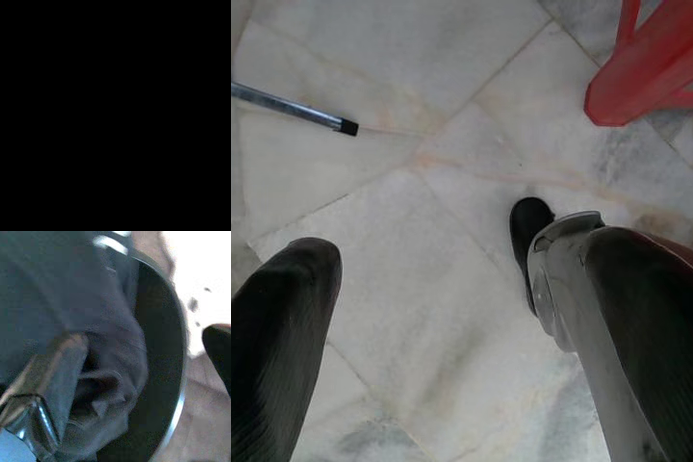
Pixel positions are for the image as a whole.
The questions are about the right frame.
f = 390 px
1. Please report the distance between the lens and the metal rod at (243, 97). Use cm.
The camera is 49.4 centimetres from the metal rod at (243, 97).
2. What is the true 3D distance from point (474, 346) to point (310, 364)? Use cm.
Close to 60.4 centimetres.
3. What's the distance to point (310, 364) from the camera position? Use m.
Point (310, 364) sits about 0.077 metres away.
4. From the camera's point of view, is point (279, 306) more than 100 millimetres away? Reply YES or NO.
NO.
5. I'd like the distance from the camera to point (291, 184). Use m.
Looks like 0.653 metres.
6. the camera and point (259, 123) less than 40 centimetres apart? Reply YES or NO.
NO.
